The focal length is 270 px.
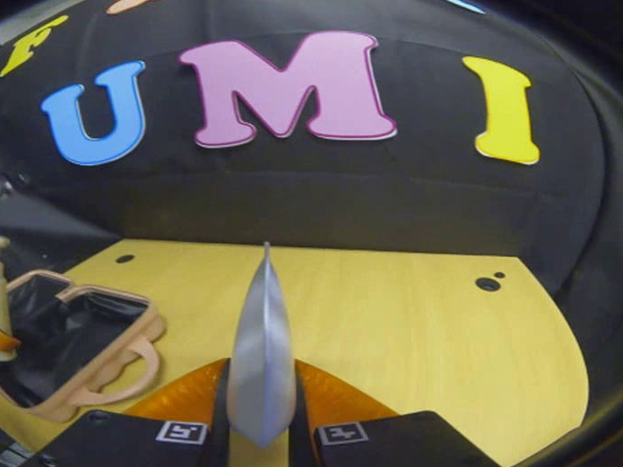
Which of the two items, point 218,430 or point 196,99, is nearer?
point 218,430

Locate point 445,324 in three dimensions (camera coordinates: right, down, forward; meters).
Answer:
(0.234, 0.156, 0.382)

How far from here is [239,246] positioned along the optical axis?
0.665 metres

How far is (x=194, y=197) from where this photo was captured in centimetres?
59.1

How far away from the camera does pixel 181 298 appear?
457mm

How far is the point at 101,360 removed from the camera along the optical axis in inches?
8.35

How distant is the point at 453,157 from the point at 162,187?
660 millimetres

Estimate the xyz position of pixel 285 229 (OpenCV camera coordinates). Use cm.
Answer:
(-5.9, -1.2, 62.5)

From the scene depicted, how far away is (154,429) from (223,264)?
1.805 feet

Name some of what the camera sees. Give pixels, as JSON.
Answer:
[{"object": "tube", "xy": [261, 357]}, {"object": "suitcase", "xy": [75, 349]}]

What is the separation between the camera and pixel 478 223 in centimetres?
54.5

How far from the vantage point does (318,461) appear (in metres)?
0.049

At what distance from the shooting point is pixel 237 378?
9.6 centimetres

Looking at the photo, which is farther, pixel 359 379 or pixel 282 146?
pixel 282 146

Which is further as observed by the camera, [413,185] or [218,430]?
[413,185]

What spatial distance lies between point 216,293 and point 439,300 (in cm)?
42.4

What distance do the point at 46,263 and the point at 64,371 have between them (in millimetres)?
560

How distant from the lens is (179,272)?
1.798ft
